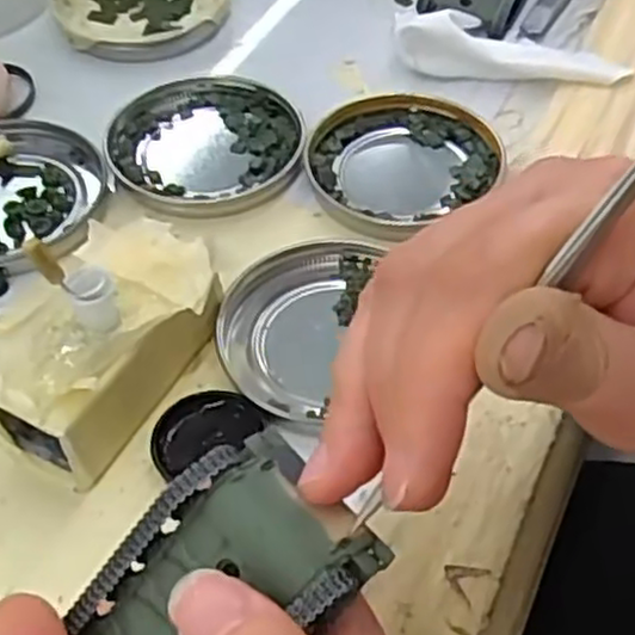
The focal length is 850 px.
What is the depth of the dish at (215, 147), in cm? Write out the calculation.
Edges: (104, 147), (302, 147)
Real size ≈ 8.1 cm
Size in the image = 302 - 104 = 198 px
Distance from the camera = focal length * real size / size in the image = 850 * 8.1 / 198 = 34.8 cm
